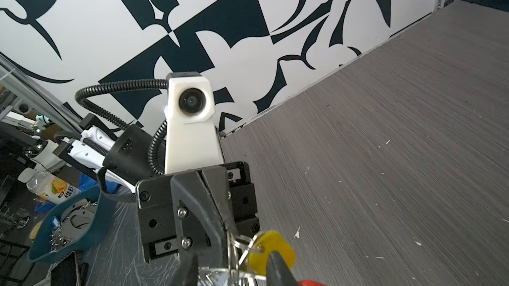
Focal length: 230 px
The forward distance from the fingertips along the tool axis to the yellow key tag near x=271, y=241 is 1.0 inches.
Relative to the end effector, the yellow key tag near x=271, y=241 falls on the right.
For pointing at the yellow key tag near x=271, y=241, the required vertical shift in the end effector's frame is down.
